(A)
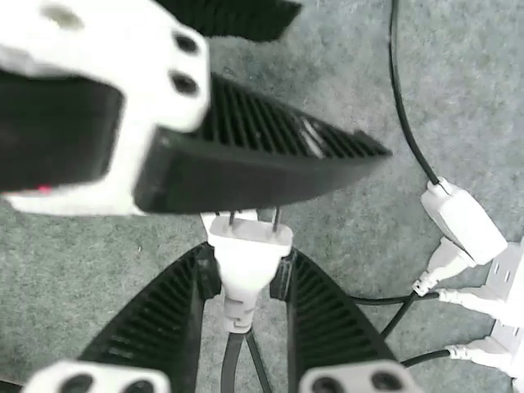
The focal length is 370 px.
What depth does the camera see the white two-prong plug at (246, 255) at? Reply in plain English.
Its depth is about 120mm.
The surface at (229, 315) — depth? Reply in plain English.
That's 133mm.
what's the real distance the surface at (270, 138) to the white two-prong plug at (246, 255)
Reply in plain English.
About 53mm, straight-line.
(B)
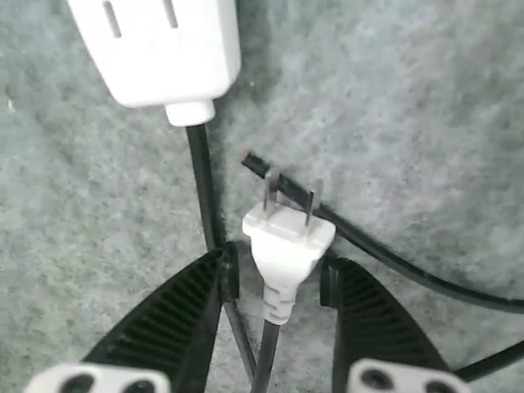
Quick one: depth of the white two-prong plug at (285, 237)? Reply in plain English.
107mm, roughly.
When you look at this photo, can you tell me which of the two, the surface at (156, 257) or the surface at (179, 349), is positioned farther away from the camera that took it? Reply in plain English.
The surface at (156, 257).
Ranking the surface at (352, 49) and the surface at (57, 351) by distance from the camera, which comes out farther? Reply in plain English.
The surface at (57, 351) is more distant.
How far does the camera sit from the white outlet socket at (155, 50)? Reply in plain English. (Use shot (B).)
Approximately 76mm.
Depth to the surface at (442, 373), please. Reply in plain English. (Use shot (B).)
75mm or so.
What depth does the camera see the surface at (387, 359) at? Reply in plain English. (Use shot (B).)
It's roughly 81mm from the lens.
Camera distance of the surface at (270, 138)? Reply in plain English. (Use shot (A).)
It's about 78mm away.
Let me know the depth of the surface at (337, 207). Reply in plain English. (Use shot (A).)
The depth is 225mm.
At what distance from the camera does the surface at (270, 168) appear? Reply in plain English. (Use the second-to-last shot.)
Looks like 74mm.
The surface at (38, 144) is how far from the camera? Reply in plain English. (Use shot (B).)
That's 109mm.
